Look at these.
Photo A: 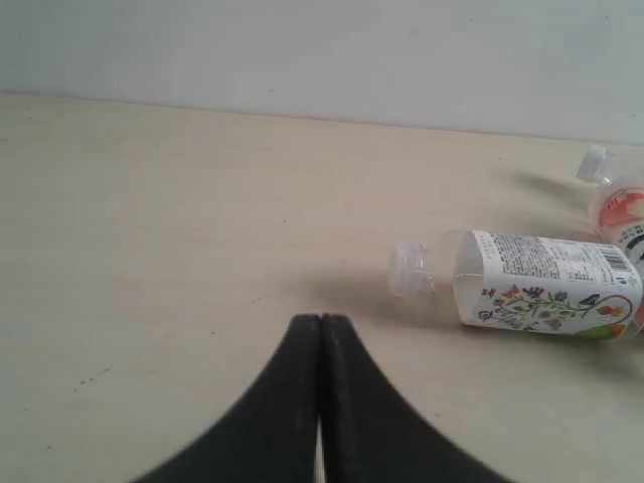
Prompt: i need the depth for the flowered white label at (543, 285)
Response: approx. 13.3 inches

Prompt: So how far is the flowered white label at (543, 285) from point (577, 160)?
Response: approx. 15.0 inches

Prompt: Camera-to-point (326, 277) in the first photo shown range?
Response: approx. 15.9 inches

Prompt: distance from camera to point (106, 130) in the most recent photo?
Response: approx. 22.7 inches

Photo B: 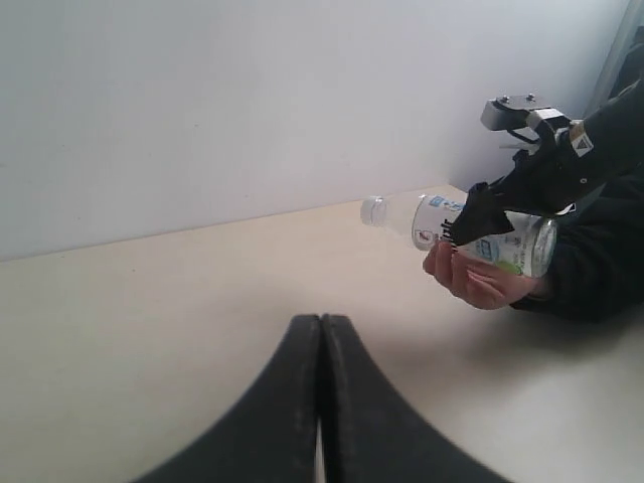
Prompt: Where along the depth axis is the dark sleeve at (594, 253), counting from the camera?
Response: approx. 22.2 inches

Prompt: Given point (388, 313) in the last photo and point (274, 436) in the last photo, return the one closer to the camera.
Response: point (274, 436) in the last photo

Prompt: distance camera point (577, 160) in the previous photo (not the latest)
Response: approx. 25.6 inches

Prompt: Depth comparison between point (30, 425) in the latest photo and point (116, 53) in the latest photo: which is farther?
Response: point (116, 53) in the latest photo

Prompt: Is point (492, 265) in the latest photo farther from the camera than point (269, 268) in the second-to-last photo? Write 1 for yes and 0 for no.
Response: 1

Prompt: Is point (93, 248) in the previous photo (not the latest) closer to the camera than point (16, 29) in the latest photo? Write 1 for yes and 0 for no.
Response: 1

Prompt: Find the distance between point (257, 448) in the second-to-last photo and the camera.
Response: approx. 2.6 inches

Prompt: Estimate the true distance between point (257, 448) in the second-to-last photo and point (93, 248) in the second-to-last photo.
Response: approx. 14.9 inches

